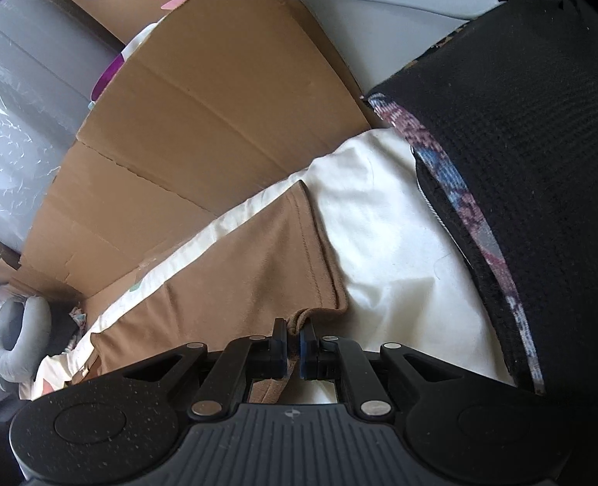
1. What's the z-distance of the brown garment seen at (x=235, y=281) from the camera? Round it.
0.26 metres
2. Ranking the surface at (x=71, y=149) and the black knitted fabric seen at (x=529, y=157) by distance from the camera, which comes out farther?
The surface at (x=71, y=149)
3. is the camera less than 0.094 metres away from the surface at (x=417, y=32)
No
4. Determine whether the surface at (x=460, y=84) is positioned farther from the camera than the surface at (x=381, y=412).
Yes
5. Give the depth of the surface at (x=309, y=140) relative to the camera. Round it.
0.28 metres
